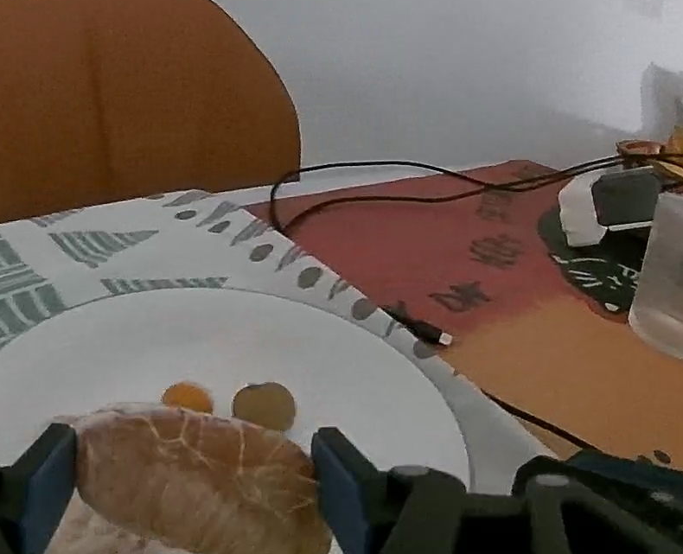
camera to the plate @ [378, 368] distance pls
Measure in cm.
The plate @ [378, 368] sits about 29.3 centimeters away.
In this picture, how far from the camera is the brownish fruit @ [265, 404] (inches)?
Roughly 10.6 inches.
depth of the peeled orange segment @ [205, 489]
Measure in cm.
The depth is 12.2 centimeters.
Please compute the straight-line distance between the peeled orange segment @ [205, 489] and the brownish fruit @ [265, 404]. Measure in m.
Just about 0.147 meters.
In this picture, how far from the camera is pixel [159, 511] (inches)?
That's 4.7 inches.
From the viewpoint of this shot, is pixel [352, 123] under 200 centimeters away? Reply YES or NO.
YES
